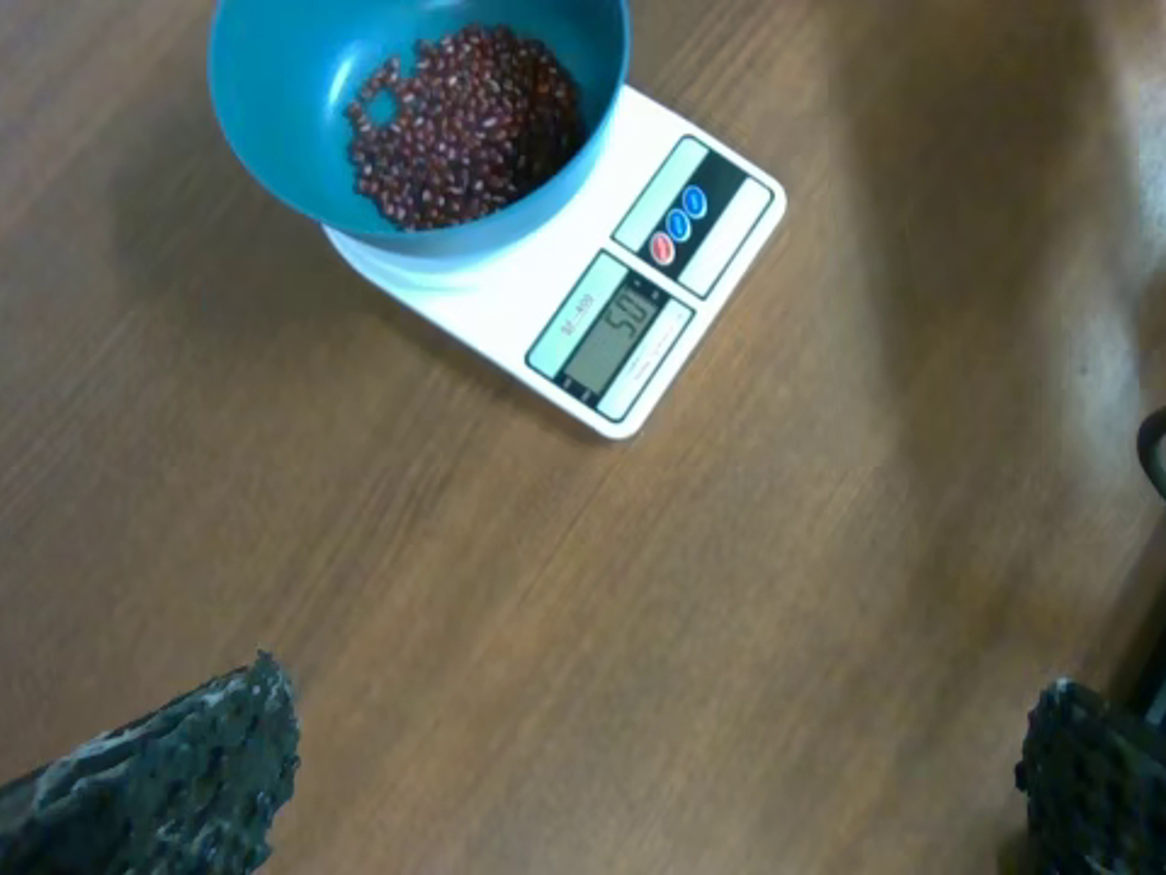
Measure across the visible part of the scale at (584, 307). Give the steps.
Physical size ≈ 15.3 cm
Edge pixels: (471, 348), (639, 96)
Size in the image = √((639 - 471)² + (348 - 96)²) = 303 px
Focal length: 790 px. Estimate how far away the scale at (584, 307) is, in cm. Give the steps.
Distance = focal length · physical size / size in the image = 790 · 15.3 / 303 = 39.9 cm
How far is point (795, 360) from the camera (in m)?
0.39
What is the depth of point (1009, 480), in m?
0.38
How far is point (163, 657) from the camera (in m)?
0.37
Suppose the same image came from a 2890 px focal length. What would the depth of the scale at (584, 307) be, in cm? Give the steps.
Distance = focal length · physical size / size in the image = 2890 · 15.3 / 303 = 145.9 cm
